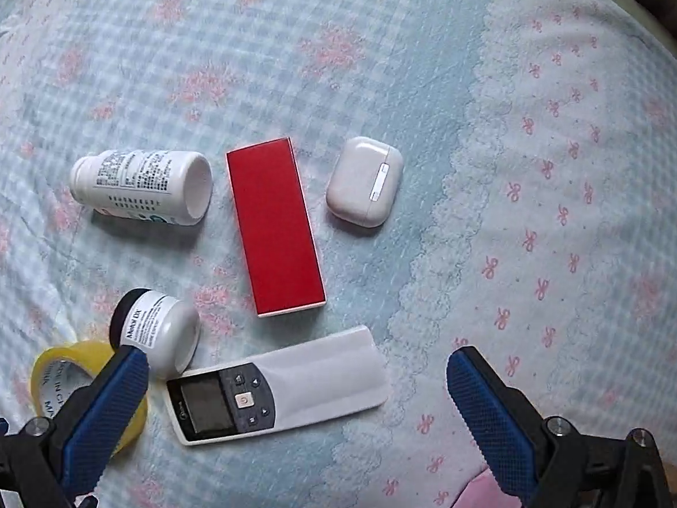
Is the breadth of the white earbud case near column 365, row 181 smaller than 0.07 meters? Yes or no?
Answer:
yes
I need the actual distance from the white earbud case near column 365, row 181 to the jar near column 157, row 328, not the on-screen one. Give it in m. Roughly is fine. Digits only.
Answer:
0.16
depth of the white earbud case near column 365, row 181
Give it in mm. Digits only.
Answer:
223
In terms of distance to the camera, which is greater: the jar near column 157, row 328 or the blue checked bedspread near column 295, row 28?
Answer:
blue checked bedspread
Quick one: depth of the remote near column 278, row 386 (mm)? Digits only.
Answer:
223
